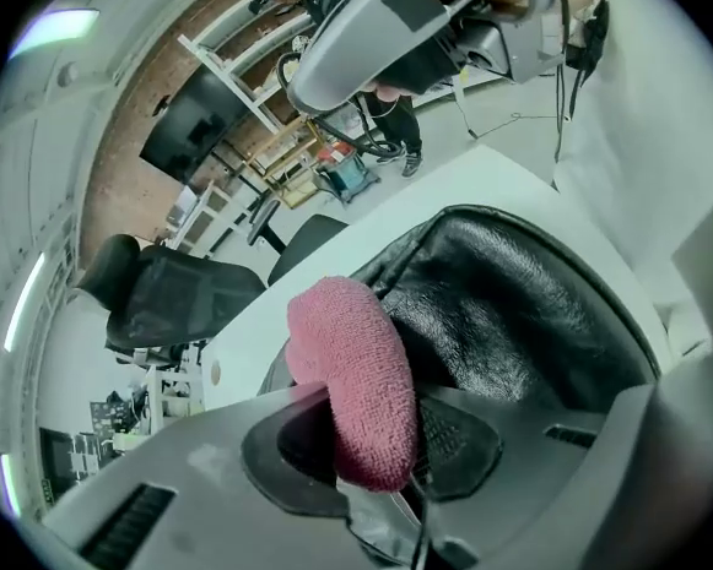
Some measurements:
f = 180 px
estimated depth of the cloth near <355, 380>: 0.2 feet
far object point <250, 207> vs point <329, 212>: point <250, 207>
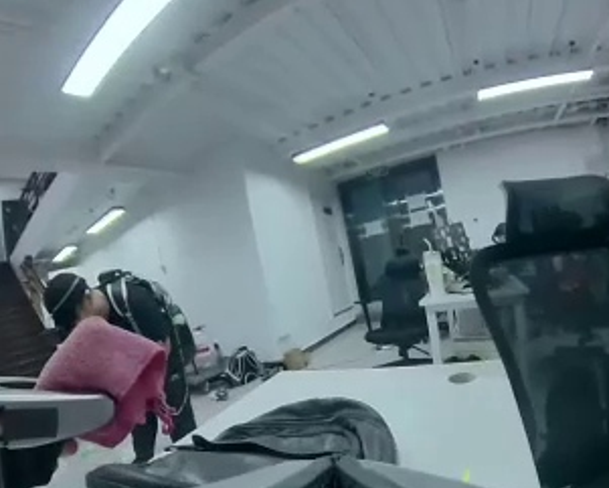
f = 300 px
estimated depth of the cloth near <106, 371>: 0.6 feet
far object the backpack near <280, 438> vs point <397, 221>: point <397, 221>
